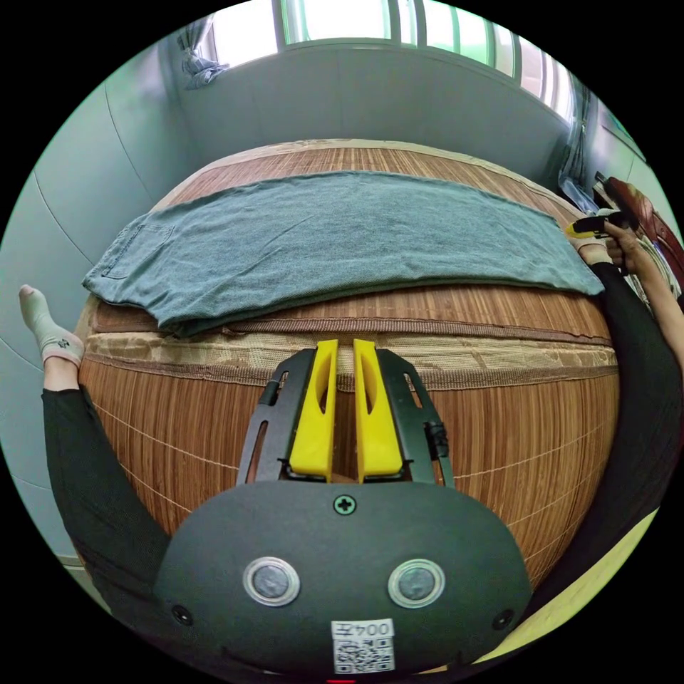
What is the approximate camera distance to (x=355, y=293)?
0.19 m

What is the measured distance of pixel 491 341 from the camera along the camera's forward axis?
0.537 ft

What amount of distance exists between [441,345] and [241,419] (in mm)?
186

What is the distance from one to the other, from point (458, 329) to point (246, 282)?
0.738ft

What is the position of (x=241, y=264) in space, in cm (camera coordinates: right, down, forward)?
(-12.9, -10.4, 22.2)

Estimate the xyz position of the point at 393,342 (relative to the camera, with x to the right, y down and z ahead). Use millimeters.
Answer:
(43, -4, 170)

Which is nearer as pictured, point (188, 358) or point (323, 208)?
point (188, 358)

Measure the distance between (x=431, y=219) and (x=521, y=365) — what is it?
0.735 feet

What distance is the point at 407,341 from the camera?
169 millimetres

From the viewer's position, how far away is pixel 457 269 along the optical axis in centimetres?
19.9

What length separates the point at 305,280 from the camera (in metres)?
0.19

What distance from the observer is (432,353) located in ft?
0.54

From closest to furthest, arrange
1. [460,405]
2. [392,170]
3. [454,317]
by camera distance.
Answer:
[460,405] < [454,317] < [392,170]

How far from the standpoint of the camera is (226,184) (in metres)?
0.39

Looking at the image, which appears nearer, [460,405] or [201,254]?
[460,405]

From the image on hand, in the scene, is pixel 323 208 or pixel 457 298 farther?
pixel 323 208

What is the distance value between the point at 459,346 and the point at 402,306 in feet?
0.21

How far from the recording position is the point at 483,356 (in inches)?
6.25

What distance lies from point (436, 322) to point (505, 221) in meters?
0.32

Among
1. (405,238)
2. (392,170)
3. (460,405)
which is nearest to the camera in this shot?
(460,405)

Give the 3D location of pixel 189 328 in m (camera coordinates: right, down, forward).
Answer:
(-0.175, -0.021, 0.188)

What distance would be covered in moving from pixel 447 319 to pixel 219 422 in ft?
0.77

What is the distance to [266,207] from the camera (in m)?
0.29
